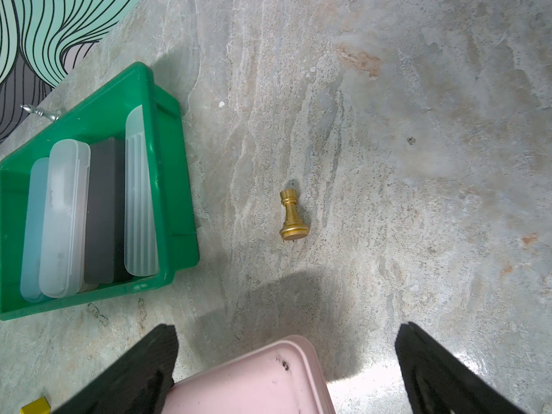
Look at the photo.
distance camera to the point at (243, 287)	26.3 cm
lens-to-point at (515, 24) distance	17.6 cm
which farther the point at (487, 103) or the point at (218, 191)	the point at (218, 191)
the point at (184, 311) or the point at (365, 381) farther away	the point at (184, 311)
